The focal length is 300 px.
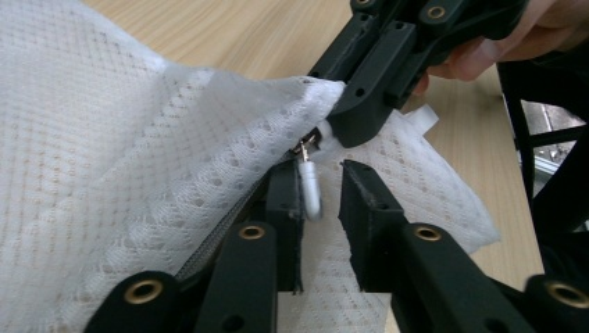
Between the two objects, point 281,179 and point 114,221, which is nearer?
point 281,179

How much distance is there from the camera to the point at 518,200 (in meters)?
0.189

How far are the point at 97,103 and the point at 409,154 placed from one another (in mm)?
173

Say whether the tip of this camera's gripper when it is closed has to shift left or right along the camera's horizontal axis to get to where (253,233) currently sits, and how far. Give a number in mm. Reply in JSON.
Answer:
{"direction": "left", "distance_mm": 19}

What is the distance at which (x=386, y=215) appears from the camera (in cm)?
7.3

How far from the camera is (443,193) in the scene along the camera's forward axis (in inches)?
4.47

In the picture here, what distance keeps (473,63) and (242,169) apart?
10.3cm

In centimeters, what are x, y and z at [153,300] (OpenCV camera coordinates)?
(-2.5, 2.4, 5.4)

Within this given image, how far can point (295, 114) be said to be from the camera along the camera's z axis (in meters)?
0.092

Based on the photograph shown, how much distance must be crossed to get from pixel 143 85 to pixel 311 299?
6.45 inches

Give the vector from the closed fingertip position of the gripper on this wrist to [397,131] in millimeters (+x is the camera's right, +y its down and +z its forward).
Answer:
(30, -21, 2)

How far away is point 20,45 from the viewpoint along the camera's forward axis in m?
0.185

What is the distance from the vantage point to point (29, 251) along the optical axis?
4.78 inches

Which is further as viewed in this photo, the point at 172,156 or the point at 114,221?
the point at 172,156

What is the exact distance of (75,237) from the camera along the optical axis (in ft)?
0.420

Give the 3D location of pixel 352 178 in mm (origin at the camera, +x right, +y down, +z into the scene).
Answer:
(17, 3, 88)

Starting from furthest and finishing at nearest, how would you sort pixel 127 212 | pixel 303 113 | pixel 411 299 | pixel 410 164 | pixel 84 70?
pixel 84 70, pixel 127 212, pixel 410 164, pixel 303 113, pixel 411 299

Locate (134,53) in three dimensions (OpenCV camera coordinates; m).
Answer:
(-0.112, -0.079, 0.209)

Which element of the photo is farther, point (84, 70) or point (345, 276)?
point (84, 70)

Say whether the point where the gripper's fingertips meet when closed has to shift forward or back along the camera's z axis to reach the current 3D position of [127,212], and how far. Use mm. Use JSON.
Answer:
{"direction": "forward", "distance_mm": 25}

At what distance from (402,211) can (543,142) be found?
51.53 inches

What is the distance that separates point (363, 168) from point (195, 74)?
14.1 centimetres

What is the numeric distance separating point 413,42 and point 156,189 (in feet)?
0.415

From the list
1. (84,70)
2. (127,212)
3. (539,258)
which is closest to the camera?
(127,212)

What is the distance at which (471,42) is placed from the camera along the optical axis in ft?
0.392

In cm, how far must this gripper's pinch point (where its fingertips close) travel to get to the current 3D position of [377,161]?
2.4

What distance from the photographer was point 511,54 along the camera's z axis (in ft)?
0.578
